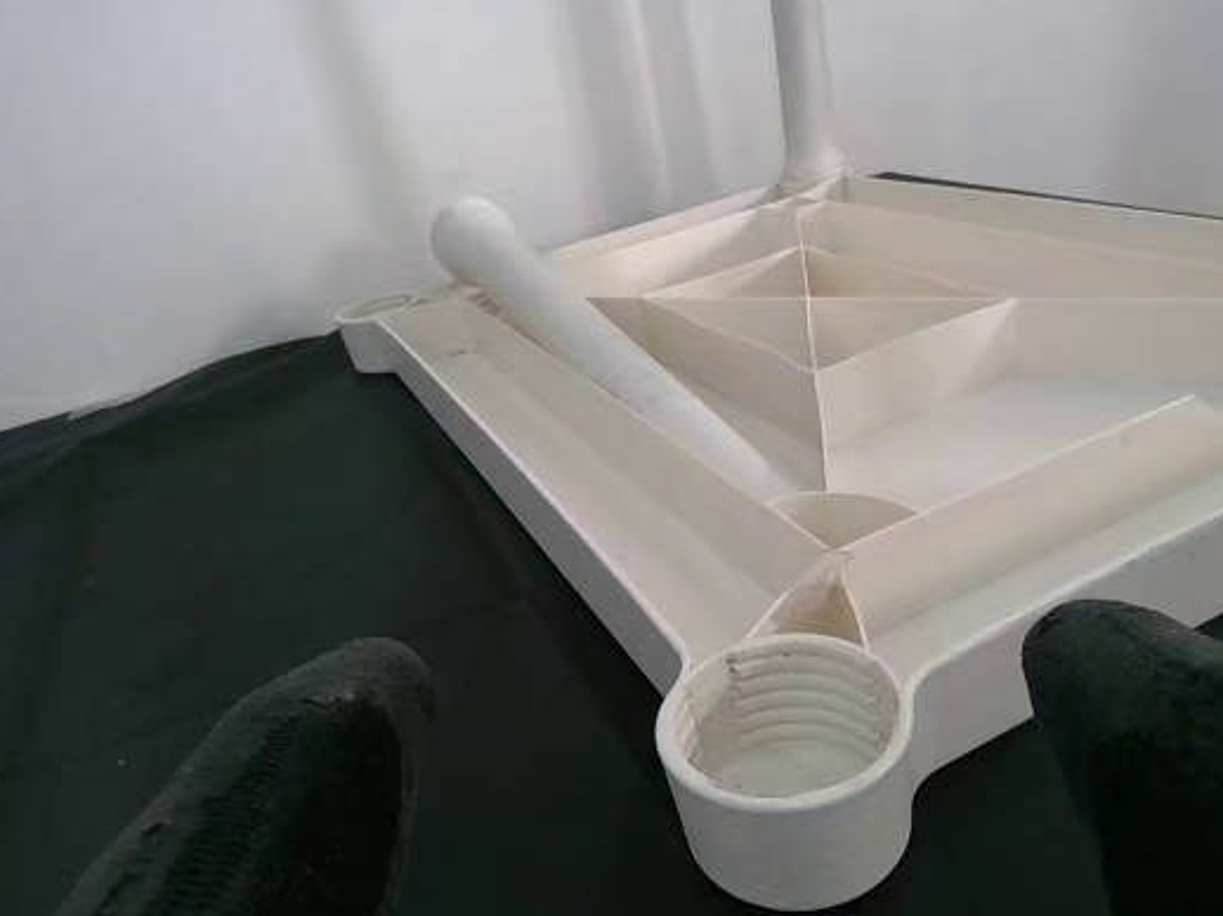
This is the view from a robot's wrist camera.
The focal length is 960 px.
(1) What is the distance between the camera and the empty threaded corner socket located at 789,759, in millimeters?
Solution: About 211 mm
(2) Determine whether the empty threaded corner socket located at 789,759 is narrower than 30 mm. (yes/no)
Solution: No
